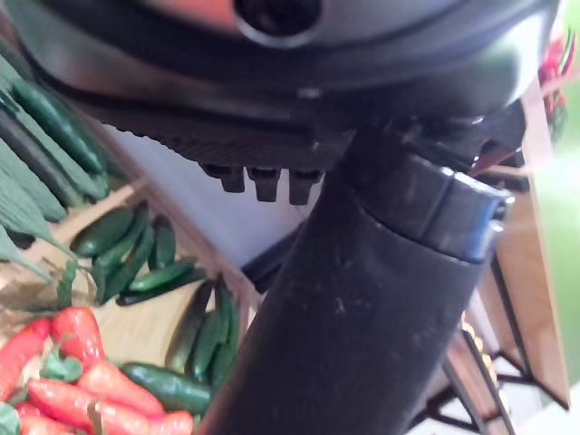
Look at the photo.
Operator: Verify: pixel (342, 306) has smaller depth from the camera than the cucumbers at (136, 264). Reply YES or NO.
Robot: YES
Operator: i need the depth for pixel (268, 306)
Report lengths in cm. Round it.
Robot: 6 cm
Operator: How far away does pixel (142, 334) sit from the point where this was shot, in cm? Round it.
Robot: 41 cm
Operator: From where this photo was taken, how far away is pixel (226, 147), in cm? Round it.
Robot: 7 cm
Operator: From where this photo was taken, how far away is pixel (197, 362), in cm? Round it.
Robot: 46 cm
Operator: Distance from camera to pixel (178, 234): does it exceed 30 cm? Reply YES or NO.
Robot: YES
